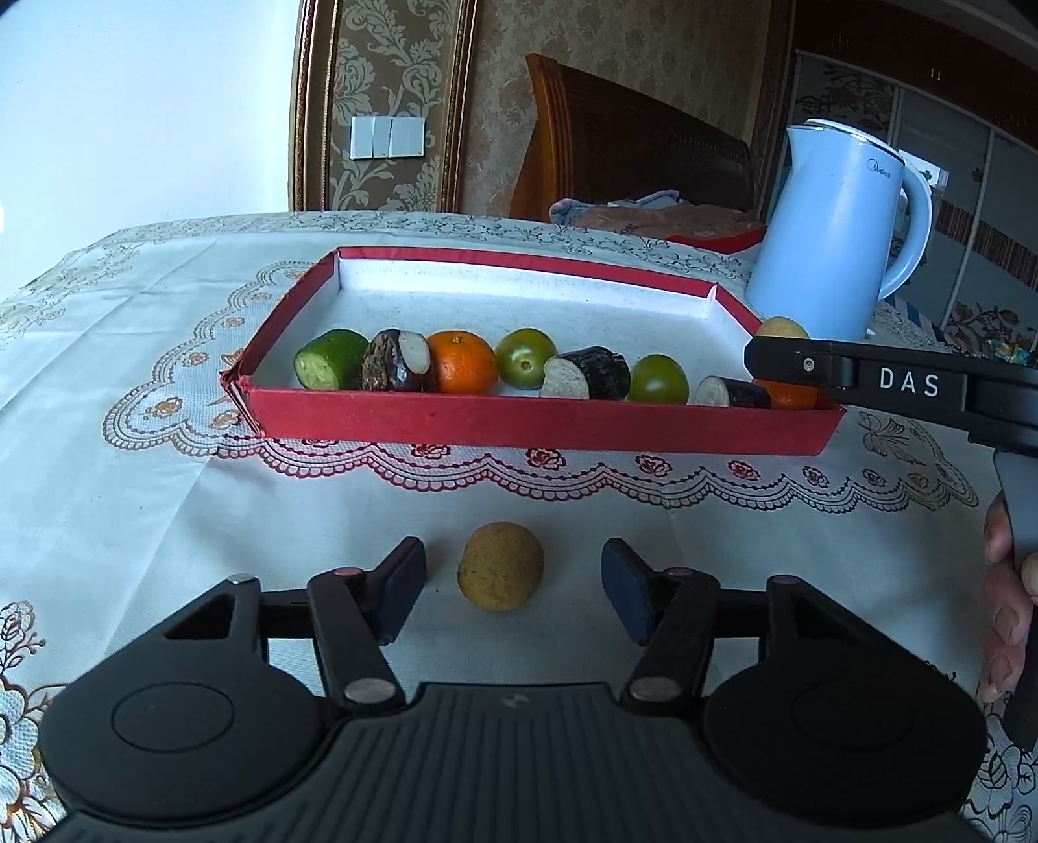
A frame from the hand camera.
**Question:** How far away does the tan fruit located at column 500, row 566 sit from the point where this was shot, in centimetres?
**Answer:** Roughly 14.8 centimetres.

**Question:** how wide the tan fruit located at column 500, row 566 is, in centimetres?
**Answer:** I'd estimate 2.7 centimetres.

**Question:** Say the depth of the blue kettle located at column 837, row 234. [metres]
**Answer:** Depth: 0.371 metres.

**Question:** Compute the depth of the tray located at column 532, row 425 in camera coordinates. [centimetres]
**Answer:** Around 21.5 centimetres.

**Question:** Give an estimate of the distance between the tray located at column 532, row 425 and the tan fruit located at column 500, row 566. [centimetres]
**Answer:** Around 8.2 centimetres, point to point.

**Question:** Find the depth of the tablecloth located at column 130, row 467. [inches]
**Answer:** It's about 6.9 inches away.

